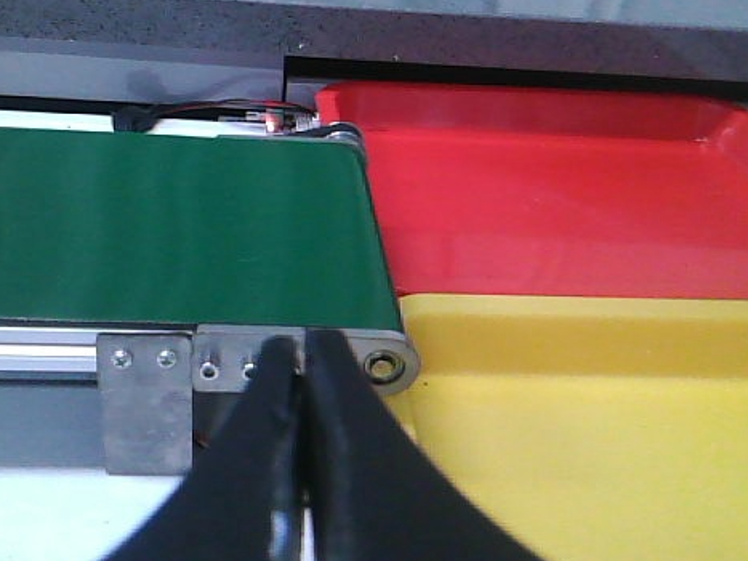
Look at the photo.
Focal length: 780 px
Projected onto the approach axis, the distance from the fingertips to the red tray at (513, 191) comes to 39.3 centimeters.
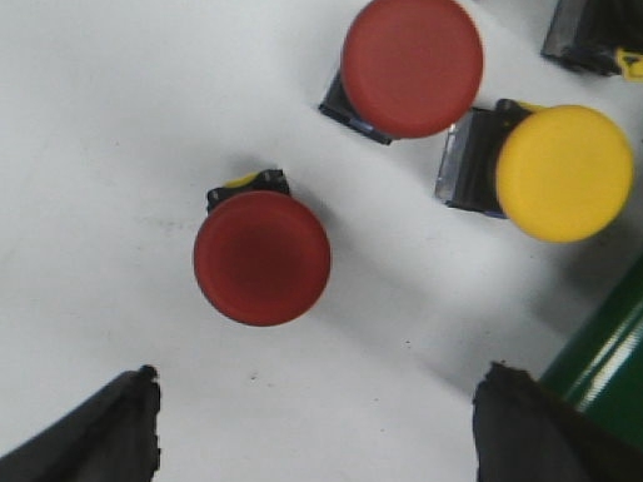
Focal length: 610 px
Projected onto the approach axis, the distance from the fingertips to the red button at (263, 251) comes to 6.4 centimeters.
